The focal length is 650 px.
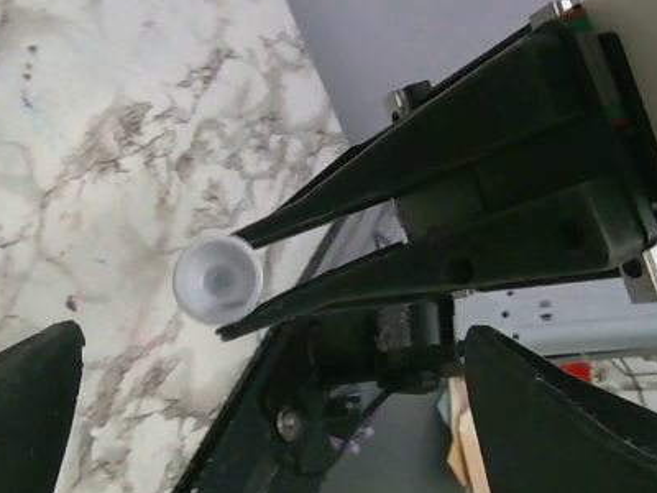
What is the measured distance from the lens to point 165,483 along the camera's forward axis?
409mm

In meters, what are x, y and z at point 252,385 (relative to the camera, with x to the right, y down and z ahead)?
(-0.061, 0.110, 0.507)

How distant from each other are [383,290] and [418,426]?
0.63 m

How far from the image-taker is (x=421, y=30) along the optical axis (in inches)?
27.87

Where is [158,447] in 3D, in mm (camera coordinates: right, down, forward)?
(-111, 131, 411)

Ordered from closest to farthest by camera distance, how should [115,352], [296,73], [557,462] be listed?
[557,462]
[115,352]
[296,73]

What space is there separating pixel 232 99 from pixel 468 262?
434mm

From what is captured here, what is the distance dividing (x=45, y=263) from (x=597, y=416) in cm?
33.8

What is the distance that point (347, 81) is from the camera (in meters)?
0.76

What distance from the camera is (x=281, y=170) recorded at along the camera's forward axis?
62.2 cm

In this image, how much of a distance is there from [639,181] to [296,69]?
575 mm

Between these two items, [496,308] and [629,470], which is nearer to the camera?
[629,470]

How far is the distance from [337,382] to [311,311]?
387mm

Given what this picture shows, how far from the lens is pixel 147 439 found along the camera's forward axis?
0.40m

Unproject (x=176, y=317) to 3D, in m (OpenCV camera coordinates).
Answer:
(-0.108, 0.051, 0.452)

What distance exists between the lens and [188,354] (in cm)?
45.5

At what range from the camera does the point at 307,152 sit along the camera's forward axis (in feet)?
2.23

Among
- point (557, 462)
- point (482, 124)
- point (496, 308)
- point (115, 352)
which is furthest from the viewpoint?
point (496, 308)

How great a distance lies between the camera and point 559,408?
0.311 feet

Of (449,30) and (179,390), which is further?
(449,30)

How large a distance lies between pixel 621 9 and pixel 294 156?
1.666 ft

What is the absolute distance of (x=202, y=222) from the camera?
0.50m

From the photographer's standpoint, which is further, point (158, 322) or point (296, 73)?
point (296, 73)
